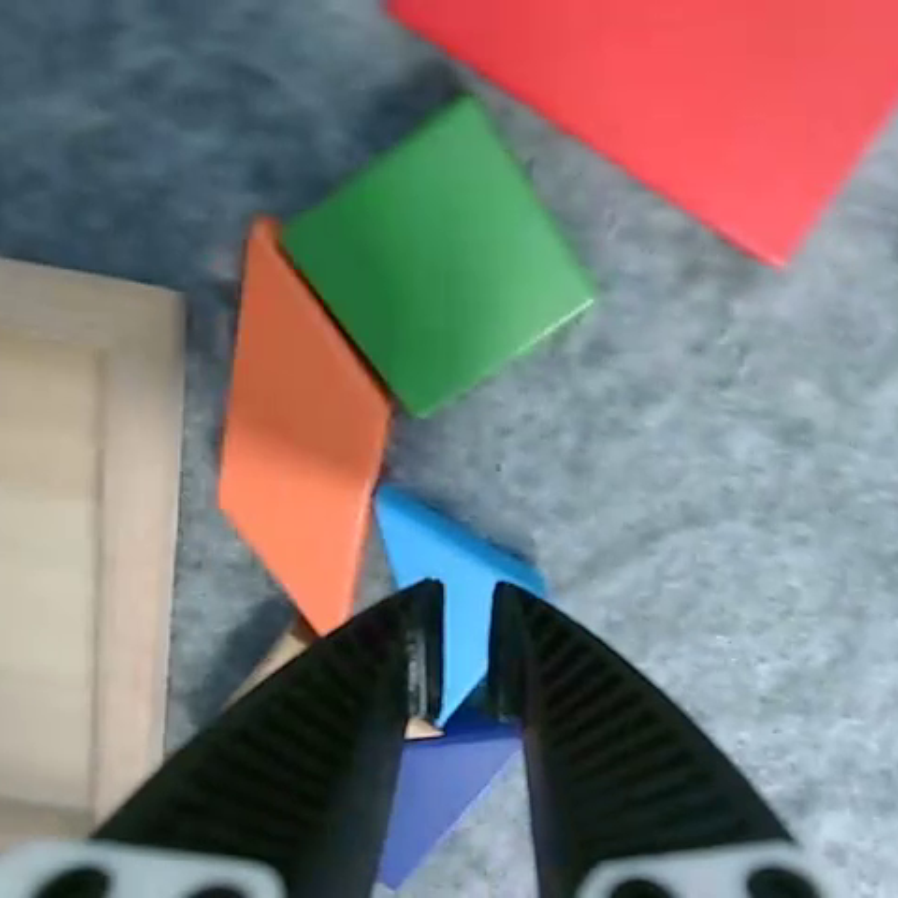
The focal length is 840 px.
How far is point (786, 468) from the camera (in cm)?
14.5
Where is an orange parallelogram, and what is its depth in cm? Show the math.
Location: (305, 440)
Edges: (224, 417), (386, 437)
Span in the image = √((386 - 224)² + (437 - 417)²) = 163 px
Real span ≈ 2.6 cm
Distance = focal length × real span / span in the image = 840 × 2.6 / 163 = 13.4 cm
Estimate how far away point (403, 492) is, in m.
0.144
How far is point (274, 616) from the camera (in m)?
0.157
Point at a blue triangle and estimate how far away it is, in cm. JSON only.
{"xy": [442, 543], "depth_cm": 14.0}
